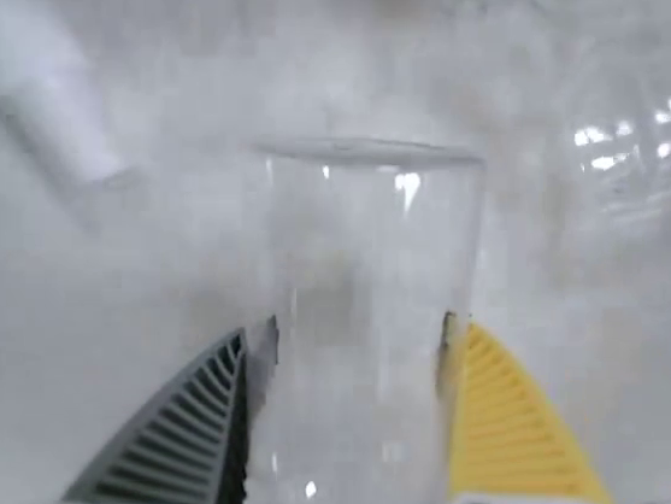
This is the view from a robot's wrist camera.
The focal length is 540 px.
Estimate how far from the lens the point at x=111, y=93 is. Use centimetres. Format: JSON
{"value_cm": 13.2}

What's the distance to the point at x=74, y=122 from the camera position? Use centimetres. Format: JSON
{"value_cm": 13.4}

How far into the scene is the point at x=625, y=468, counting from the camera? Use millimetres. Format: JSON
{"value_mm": 158}

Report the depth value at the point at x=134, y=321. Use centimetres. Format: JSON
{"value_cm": 14.5}

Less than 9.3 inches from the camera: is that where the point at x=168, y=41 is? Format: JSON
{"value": true}

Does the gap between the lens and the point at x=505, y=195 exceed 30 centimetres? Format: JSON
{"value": false}

